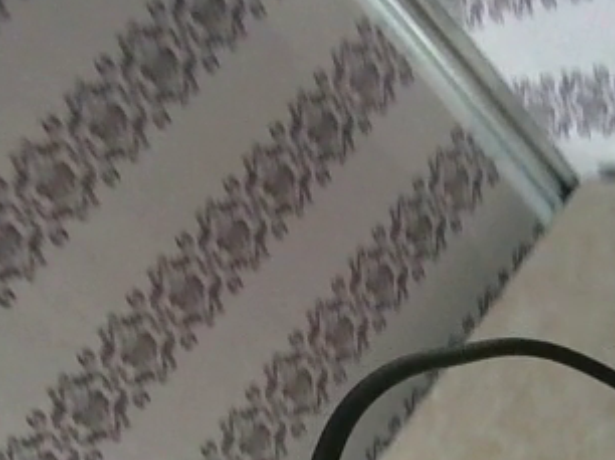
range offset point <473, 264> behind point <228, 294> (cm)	10.1
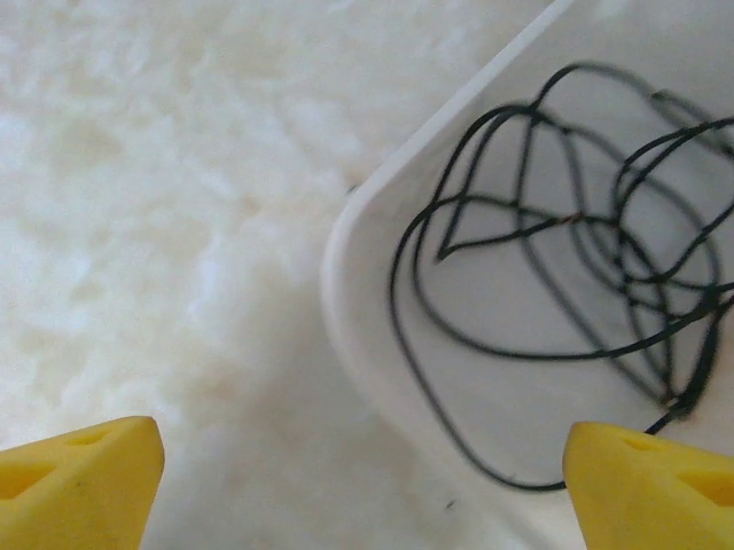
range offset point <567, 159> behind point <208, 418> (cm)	4.2
